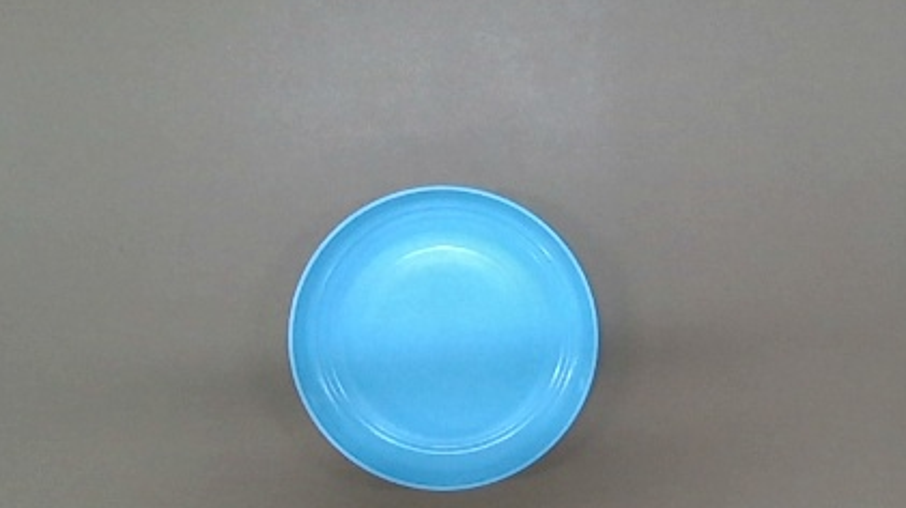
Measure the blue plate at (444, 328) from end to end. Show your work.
Physical size ≈ 19.7 cm
Edges: (289, 339), (597, 339)
Apparent size = 597 − 289 = 308 px
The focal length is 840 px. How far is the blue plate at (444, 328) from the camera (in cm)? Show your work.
Distance from the camera = focal length × physical size ÷ apparent size = 840 × 19.7 ÷ 308 = 53.7 cm
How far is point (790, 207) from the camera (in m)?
0.558
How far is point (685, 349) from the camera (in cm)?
56.7
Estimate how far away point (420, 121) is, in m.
0.541
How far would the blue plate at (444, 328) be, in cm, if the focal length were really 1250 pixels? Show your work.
Distance from the camera = focal length × physical size ÷ apparent size = 1250 × 19.7 ÷ 308 = 80.0 cm
